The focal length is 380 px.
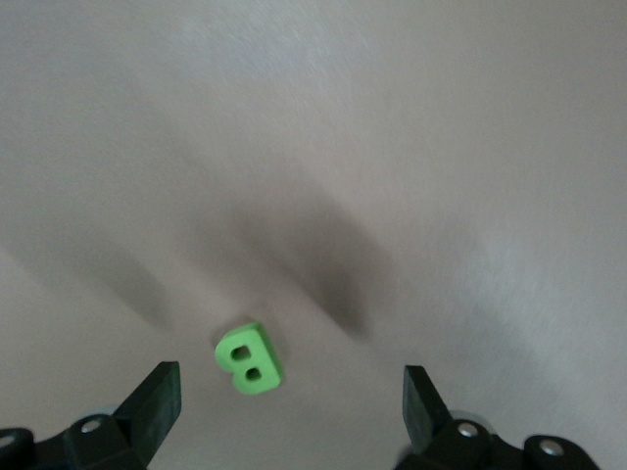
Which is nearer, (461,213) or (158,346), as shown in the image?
(461,213)

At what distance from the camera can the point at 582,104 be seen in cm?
15.2

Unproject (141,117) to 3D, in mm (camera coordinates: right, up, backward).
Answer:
(-74, 52, -160)

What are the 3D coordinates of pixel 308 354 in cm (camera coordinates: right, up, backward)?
(-0.4, -5.6, -18.2)

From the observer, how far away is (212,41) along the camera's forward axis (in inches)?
6.01

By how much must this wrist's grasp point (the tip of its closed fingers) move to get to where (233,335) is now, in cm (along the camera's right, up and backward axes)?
(-2.8, 1.8, -1.0)

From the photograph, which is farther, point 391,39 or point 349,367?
point 349,367

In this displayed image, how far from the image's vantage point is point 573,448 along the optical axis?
0.095 meters

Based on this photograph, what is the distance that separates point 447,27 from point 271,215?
0.339 feet

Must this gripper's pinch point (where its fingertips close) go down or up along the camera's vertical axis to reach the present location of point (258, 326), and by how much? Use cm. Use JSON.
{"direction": "up", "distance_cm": 2.2}

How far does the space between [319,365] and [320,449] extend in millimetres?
48

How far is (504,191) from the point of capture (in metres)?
0.161

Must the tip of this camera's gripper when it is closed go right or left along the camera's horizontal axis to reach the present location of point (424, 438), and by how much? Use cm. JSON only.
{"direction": "right", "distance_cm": 4.4}

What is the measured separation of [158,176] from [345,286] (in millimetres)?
96

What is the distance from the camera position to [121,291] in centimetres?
17.9

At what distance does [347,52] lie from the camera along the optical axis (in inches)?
5.95

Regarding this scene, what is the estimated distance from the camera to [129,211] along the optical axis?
0.557ft

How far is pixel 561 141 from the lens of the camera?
155 mm

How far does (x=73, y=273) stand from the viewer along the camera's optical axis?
178 mm

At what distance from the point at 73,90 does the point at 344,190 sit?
12.2 cm

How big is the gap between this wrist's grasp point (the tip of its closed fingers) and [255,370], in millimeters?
26

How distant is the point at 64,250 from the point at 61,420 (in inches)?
3.69

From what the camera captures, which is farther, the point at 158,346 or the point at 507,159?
the point at 158,346

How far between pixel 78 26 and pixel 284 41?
0.084 meters

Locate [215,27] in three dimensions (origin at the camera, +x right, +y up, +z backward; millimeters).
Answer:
(-41, 85, -151)
